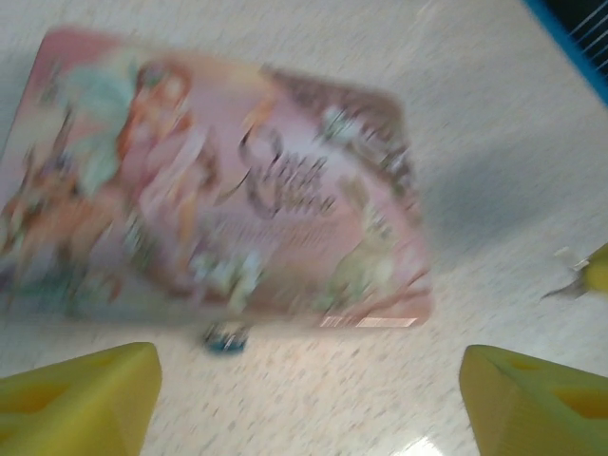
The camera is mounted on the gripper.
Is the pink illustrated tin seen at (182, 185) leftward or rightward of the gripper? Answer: Left
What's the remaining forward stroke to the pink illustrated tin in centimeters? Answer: 12.9 cm
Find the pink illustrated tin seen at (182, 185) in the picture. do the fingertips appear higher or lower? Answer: Lower
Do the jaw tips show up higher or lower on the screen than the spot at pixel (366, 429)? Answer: Higher
